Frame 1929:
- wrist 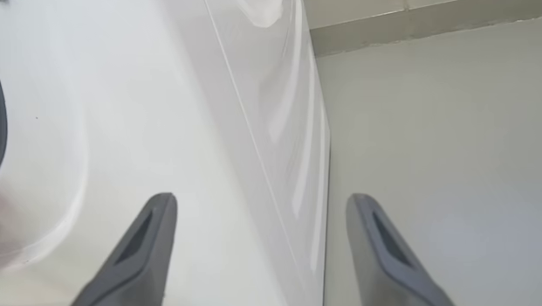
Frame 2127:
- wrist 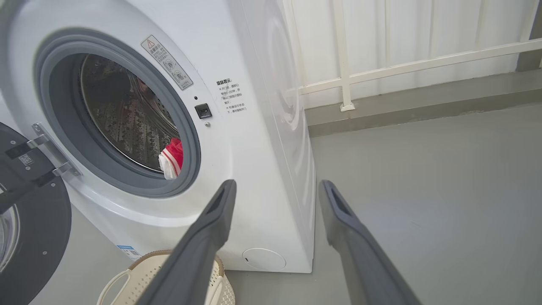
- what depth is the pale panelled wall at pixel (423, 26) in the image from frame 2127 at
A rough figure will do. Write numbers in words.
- eighty-six centimetres
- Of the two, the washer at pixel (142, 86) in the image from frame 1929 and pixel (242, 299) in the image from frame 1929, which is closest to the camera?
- the washer at pixel (142, 86) in the image from frame 1929
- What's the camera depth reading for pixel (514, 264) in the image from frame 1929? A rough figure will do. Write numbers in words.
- fifty centimetres
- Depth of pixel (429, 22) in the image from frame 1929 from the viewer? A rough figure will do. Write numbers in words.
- ninety centimetres
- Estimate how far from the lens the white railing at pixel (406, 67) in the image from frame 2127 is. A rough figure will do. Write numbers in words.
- ninety-three centimetres
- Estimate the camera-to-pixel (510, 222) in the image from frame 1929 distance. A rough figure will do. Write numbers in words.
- fifty-four centimetres
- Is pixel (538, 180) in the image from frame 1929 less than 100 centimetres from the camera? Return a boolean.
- true
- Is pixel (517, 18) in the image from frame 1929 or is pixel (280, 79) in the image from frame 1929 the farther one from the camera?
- pixel (517, 18) in the image from frame 1929
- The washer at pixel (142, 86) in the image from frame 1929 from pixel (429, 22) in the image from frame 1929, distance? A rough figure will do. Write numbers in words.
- eighty-one centimetres
